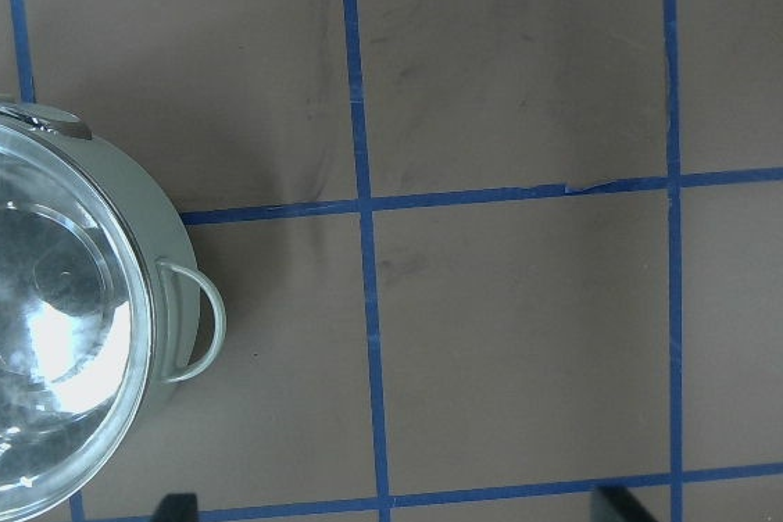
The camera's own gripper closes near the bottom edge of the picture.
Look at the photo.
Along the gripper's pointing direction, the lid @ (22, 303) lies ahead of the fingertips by 264 mm.
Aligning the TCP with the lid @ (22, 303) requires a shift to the left.
